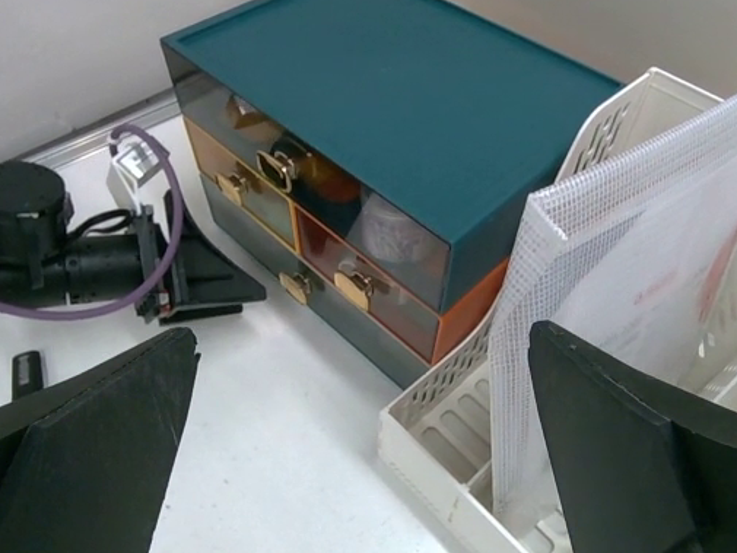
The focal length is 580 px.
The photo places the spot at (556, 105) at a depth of 43.0cm.
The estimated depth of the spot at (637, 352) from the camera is 37.7cm.
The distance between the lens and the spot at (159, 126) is 78.4cm.
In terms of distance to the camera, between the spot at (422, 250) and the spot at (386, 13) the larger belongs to the spot at (386, 13).
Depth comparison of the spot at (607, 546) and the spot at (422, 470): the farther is the spot at (422, 470).
